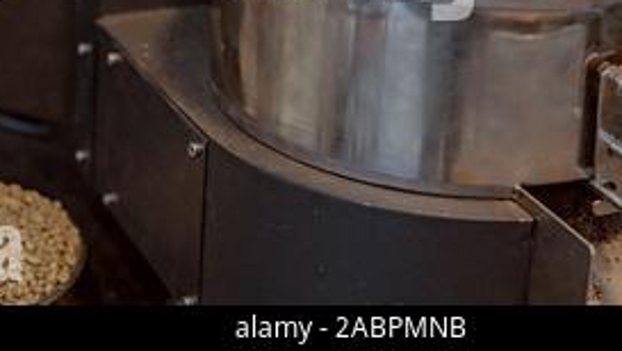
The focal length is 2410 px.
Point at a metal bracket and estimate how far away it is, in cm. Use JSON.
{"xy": [618, 140], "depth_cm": 186.7}
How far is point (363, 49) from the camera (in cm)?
185.5
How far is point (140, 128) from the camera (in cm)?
207.6
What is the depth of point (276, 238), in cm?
191.0
